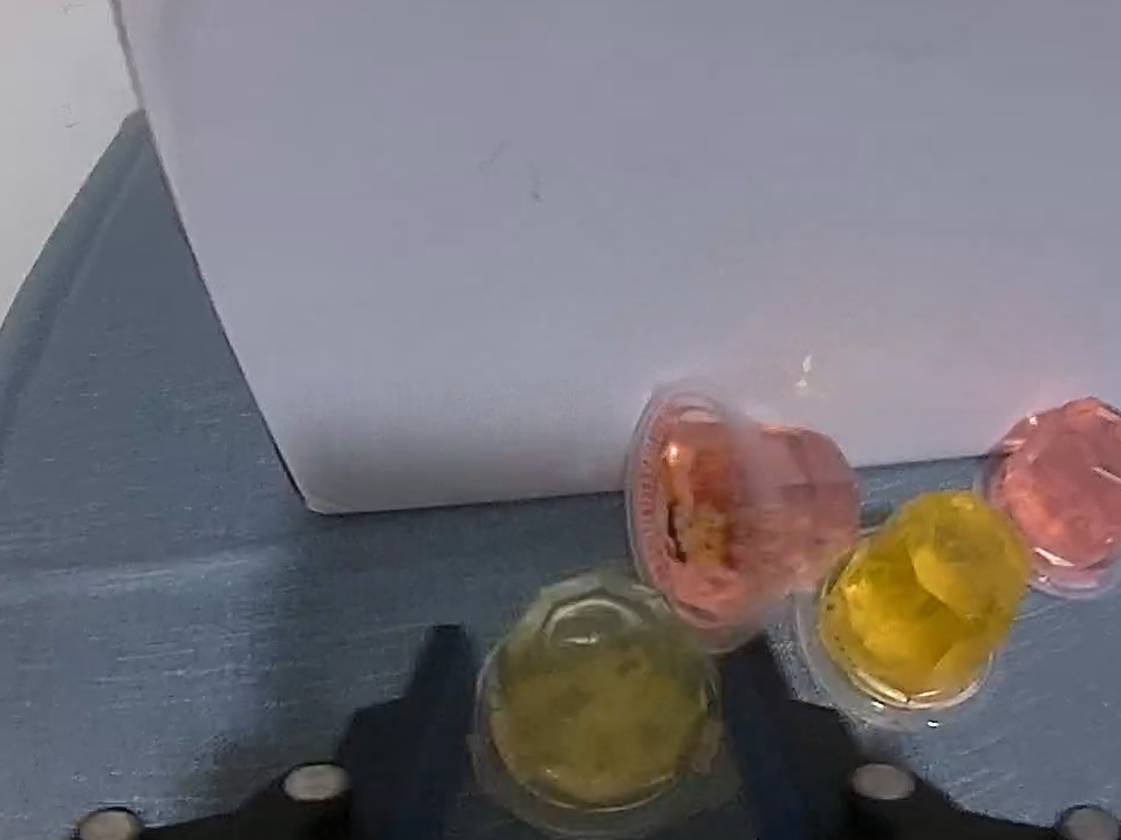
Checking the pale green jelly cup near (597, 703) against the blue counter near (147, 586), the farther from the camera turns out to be the blue counter.
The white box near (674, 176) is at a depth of 0.092 metres.
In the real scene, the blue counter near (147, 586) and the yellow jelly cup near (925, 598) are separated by 0.157 metres, point to point.
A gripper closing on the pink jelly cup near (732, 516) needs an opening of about 0.039 metres.
